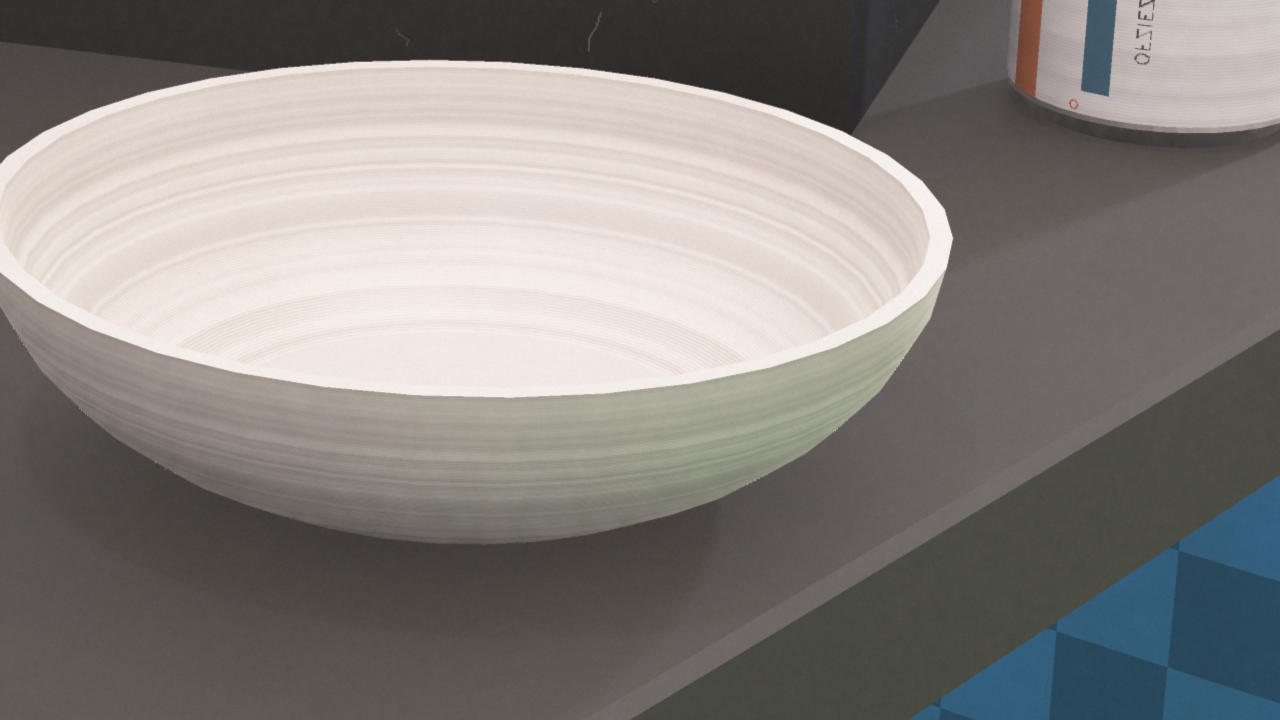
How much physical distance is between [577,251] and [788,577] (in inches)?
3.51

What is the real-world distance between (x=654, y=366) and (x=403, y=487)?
0.091 meters

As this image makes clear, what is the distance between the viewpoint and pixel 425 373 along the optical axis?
1.948ft

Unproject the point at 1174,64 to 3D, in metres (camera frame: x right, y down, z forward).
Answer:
(0.089, -0.049, 0.702)

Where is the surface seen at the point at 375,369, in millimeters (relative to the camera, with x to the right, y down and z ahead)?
(-37, 1, 594)

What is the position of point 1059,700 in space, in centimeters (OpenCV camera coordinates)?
(15.7, 12.8, 157.7)

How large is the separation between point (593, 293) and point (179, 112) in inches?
2.57

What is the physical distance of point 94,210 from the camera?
591mm

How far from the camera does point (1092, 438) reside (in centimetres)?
59.6

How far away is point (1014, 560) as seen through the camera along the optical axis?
23.03 inches

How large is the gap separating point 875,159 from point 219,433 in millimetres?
119

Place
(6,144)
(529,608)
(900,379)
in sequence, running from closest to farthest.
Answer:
(529,608) → (900,379) → (6,144)

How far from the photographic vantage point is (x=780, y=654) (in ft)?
1.760

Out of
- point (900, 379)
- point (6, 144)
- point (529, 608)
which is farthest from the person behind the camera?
point (6, 144)

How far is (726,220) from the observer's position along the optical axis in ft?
2.002

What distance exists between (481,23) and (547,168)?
0.324ft

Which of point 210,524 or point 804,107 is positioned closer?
point 210,524

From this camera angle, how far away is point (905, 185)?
0.581m

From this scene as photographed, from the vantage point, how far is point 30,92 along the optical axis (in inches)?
28.13

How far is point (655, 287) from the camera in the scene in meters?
0.610

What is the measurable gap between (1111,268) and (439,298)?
0.366 ft

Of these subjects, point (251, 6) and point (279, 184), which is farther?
point (251, 6)
